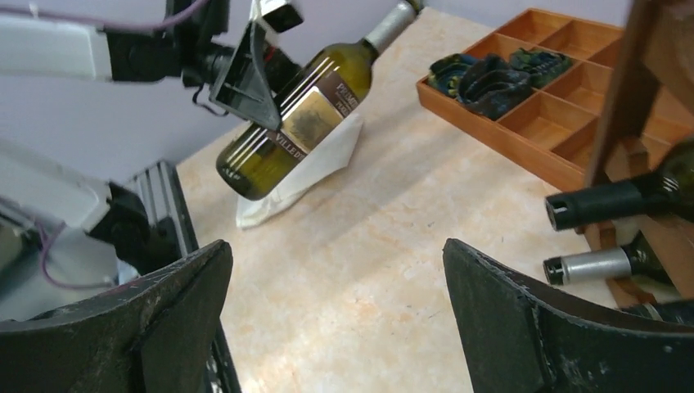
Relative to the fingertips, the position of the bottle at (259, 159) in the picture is higher.
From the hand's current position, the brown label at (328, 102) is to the left.
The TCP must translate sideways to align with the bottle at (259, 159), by 9 cm to the left.
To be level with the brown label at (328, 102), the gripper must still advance 24 cm.
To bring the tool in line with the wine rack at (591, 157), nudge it right.
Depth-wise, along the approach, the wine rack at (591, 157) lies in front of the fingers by 16 cm.
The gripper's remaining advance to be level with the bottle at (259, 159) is 20 cm.
